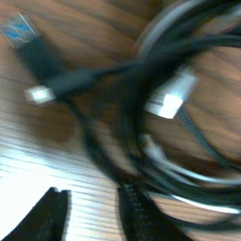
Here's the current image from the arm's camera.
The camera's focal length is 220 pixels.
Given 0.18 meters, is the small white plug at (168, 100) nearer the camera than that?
Yes.
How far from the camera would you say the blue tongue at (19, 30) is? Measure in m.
Roughly 0.098 meters from the viewpoint.
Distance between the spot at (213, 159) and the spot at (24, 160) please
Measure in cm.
Estimated: 11.2 centimeters.
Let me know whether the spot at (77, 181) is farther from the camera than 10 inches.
No.
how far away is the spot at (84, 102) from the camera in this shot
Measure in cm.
Estimated at 11.3 centimeters.
